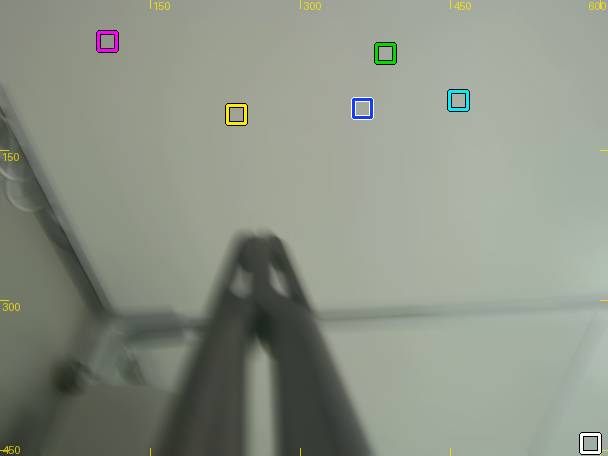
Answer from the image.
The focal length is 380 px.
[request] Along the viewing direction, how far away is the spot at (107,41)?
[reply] Approx. 20.9 inches
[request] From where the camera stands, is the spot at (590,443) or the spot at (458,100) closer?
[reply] The spot at (458,100)
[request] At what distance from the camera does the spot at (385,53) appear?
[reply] Approx. 22.5 inches
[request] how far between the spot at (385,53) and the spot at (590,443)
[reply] Approx. 56.3 inches
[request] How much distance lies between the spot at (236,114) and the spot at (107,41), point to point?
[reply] Approx. 8.7 inches
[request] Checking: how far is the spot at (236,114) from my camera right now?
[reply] Approx. 24.1 inches
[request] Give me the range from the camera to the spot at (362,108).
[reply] Approx. 24.5 inches
